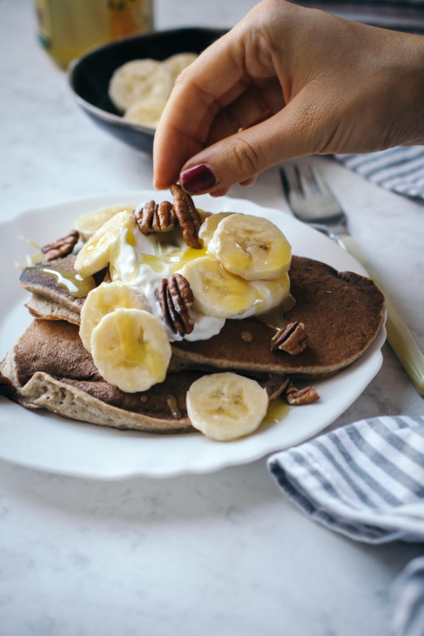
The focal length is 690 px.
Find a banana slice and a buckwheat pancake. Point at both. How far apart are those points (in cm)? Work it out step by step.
Banana slice: at (131, 350), depth ≈ 26.1 cm
Buckwheat pancake: at (315, 306), depth ≈ 29.6 cm
Offset across the image ≈ 7.7 cm
Depth offset = 29.6 − 26.1 = 3.5 cm
Distance = √(offset across the image² + depth offset²) = √(7.7² + 3.5²) = 8.5 cm
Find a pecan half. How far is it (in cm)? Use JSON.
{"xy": [176, 303], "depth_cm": 26.5}
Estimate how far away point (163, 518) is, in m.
0.24
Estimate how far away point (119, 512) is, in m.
0.25
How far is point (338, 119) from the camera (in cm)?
28.4
